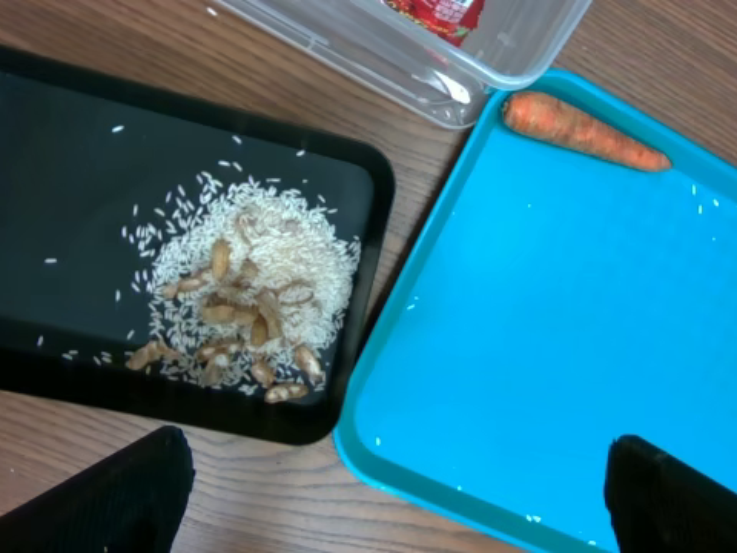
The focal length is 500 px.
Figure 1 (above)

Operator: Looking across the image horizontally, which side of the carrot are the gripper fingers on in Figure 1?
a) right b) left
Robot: b)
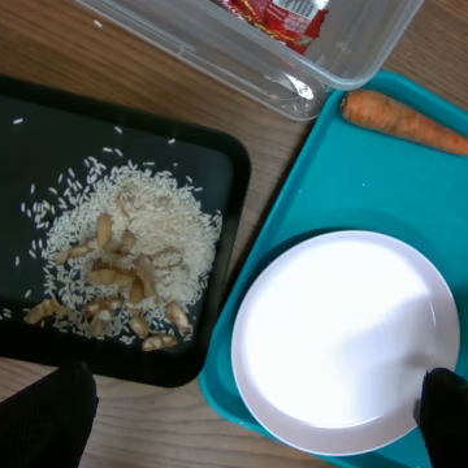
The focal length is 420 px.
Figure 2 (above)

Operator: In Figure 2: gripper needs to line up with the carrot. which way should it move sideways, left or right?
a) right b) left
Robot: a)
